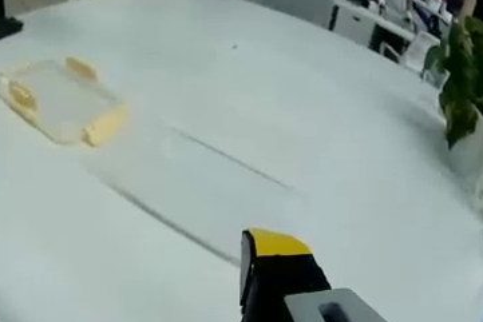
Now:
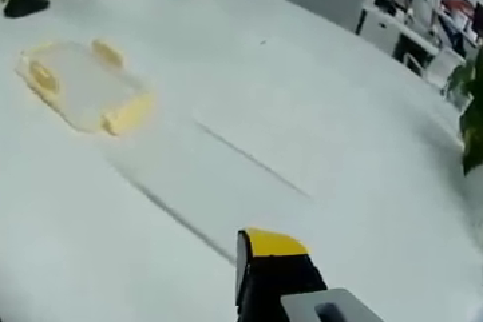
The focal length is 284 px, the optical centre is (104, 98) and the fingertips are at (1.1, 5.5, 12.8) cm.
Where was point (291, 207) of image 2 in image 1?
[275, 202]
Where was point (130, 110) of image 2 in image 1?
[108, 122]
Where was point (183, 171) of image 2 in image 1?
[165, 176]
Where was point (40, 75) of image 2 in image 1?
[20, 95]
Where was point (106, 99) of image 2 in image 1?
[84, 113]
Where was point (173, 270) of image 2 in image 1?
[166, 272]
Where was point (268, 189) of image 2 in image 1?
[250, 186]
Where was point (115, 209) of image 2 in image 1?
[101, 215]
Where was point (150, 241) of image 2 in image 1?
[139, 244]
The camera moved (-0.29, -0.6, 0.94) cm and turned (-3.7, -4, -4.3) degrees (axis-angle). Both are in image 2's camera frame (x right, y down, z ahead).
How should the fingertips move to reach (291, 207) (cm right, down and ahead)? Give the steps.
Match in image 1: (275, 202)
Lens distortion: too large to triangulate
Depth ≈ 20.9 cm
Right of the camera ≈ 17.4 cm
Down from the camera ≈ 10.2 cm
From the fingertips = (right, down, depth) - fingertips = (17.4, 10.2, 20.9) - (1.1, 5.5, 12.8) = (16.3, 4.7, 8.1) cm
Between the fingers? no
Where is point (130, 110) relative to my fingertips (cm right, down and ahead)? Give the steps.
Match in image 1: (108, 122)
Lens distortion: small
With the camera's turn undone = (108, 122) rotated by (3.7, 4, 4.3) degrees = (127, 105)
Parallax in y = 105 - 110 = -5 px, too small to triangulate
Depth ≈ 30.7 cm
Right of the camera = (x - centre x) · depth / focal length = (130 - 104) · 30.7 / 284 = 2.8 cm
Down from the camera = (y - centre y) · depth / focal length = (110 - 98) · 30.7 / 284 = 1.3 cm
From the fingertips = (right, down, depth) - fingertips = (2.8, 1.3, 30.7) - (1.1, 5.5, 12.8) = (1.7, -4.2, 17.9) cm
Between the fingers? no
